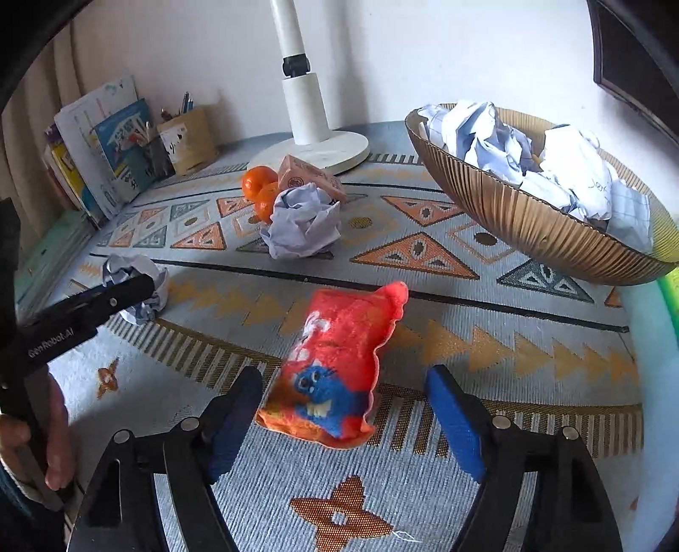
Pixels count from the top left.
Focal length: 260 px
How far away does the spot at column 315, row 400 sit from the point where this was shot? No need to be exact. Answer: Seen from the camera, the spot at column 315, row 400 lies at a depth of 0.10 m.
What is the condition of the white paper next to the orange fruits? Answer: Crumpled into a ball
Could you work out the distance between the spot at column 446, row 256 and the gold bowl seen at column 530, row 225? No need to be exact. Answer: A string stretched from the spot at column 446, row 256 to the gold bowl seen at column 530, row 225 would measure 0.07 m.
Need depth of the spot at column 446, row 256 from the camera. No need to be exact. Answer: In this image, the depth of the spot at column 446, row 256 is roughly 0.17 m.
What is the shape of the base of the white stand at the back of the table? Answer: The base of the white stand is round and flat, like a disc.
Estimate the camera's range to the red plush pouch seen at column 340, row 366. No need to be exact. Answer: The red plush pouch seen at column 340, row 366 lies at roughly 0.10 m from the camera.
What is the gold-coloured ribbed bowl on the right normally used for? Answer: A bowl of this kind is normally used for holding or serving items such as fruit.
